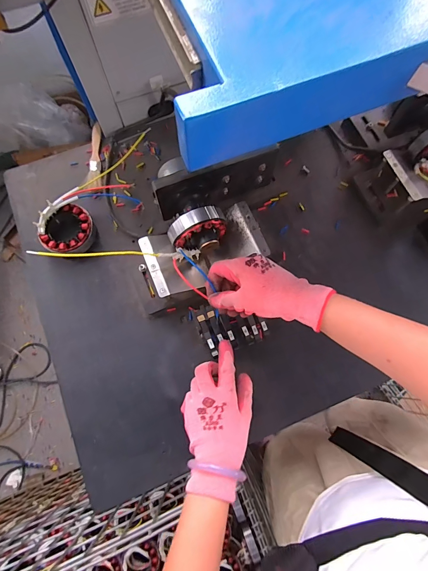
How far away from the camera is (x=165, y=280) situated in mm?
470

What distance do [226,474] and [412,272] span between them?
0.443m

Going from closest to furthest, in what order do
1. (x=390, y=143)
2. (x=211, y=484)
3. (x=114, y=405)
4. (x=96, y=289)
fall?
(x=211, y=484) → (x=114, y=405) → (x=96, y=289) → (x=390, y=143)

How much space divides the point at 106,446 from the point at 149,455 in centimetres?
6.4

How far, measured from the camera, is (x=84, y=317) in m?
0.518

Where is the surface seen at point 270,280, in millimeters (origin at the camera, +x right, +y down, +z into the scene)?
(62, -5, 349)

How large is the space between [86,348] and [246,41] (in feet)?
1.485

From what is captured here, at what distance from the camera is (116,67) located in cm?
50.3

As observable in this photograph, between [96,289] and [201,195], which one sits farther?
[96,289]

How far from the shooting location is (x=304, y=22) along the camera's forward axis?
0.202 m

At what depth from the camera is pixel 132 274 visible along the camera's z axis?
0.535 meters

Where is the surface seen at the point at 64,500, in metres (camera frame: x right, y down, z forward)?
(-0.368, 0.529, 0.783)

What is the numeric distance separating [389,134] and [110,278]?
552 mm

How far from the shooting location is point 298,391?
48.6cm

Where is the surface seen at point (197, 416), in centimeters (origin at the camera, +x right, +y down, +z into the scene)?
(-2.0, 16.1, 39.0)

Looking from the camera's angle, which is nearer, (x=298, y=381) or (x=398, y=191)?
(x=298, y=381)

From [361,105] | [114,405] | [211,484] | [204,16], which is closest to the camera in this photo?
[204,16]

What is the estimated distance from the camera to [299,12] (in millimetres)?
203

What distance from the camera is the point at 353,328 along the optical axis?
1.016ft

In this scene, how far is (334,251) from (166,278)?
29.0 centimetres

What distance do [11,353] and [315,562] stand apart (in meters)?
1.267

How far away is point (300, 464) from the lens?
1.944 ft

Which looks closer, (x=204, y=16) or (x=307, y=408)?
(x=204, y=16)
